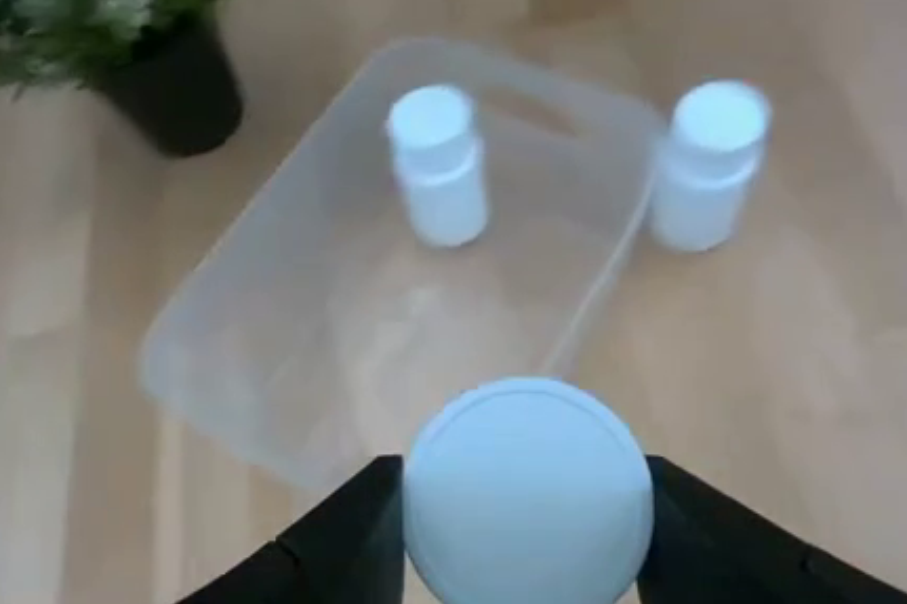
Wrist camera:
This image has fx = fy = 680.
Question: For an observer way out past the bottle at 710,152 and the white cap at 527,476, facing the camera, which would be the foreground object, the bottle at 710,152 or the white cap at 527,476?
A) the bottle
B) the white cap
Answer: A) the bottle

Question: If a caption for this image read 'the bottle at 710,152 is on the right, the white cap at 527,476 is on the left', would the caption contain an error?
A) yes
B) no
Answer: B) no

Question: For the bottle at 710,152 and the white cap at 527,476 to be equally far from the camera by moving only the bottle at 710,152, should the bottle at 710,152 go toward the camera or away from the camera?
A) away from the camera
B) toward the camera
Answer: B) toward the camera

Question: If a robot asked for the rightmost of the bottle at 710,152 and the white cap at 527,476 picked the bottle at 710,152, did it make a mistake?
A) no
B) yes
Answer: A) no

